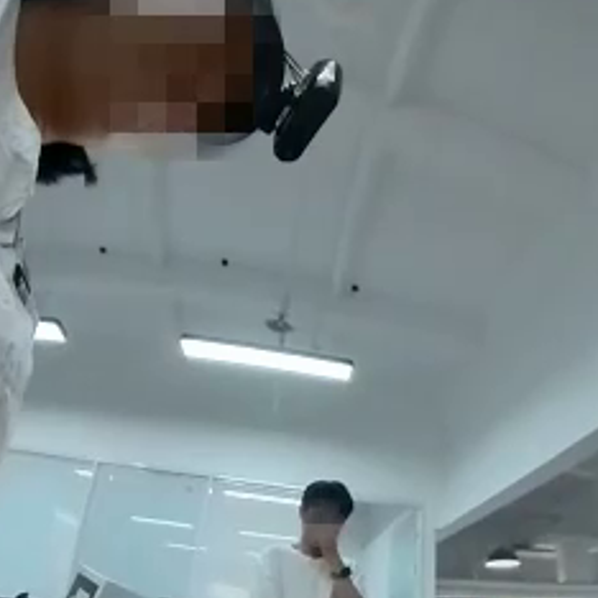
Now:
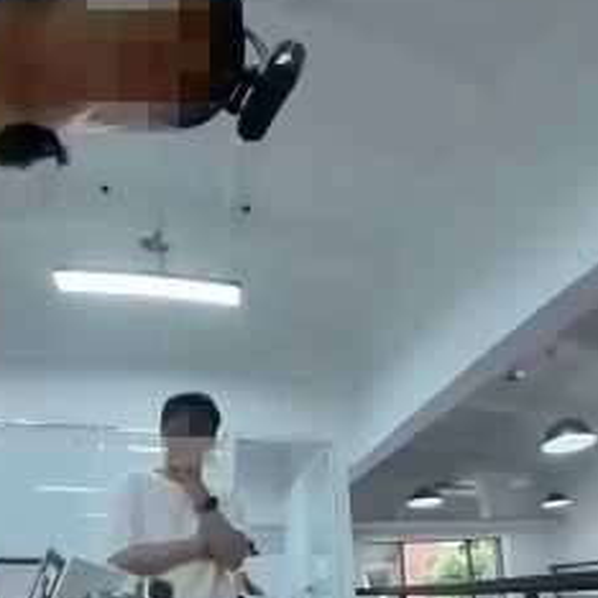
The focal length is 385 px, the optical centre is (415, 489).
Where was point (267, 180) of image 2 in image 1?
[377, 263]
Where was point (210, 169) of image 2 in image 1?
[324, 253]
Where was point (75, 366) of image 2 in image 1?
[188, 419]
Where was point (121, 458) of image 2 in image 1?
[224, 505]
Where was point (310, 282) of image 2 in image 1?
[409, 355]
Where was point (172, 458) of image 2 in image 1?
[310, 536]
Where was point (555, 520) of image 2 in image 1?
out of view
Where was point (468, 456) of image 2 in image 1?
[545, 517]
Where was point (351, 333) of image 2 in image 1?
[443, 402]
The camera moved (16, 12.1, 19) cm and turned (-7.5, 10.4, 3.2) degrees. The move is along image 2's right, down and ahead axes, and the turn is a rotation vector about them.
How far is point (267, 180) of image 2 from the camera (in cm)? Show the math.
Same point in image 1: (377, 263)
Lens distortion: too large to triangulate
Depth by eye ≈ 221.1 cm
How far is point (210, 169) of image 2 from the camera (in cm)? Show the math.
Same point in image 1: (324, 253)
Lens distortion: too large to triangulate
Depth by eye ≈ 202.4 cm
